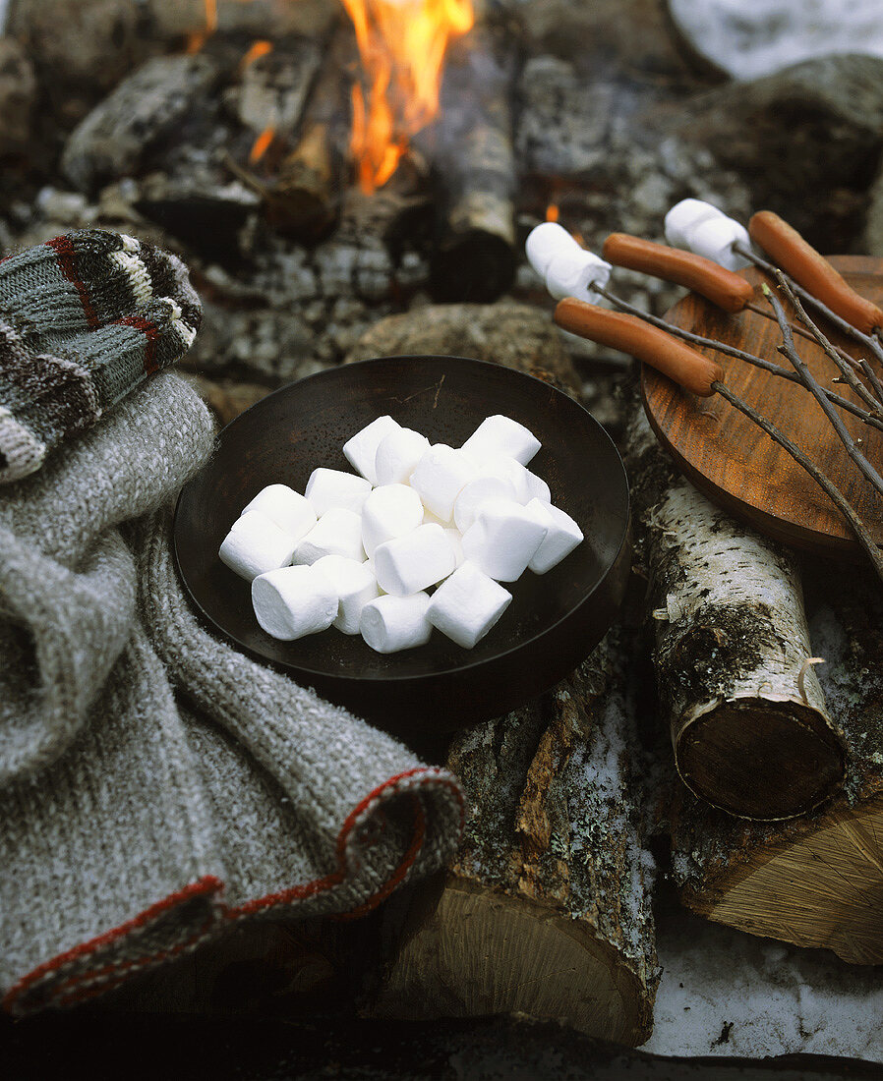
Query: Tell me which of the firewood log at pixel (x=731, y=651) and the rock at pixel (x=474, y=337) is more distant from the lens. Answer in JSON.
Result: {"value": "rock"}
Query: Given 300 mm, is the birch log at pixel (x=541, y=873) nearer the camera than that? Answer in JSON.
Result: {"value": false}
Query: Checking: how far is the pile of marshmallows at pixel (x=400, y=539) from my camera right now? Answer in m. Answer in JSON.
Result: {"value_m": 0.544}
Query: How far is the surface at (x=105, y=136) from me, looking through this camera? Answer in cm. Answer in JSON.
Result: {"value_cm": 97.2}
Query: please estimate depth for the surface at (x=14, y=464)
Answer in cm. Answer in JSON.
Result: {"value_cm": 46.9}
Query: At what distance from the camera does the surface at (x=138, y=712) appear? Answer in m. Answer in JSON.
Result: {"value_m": 0.491}
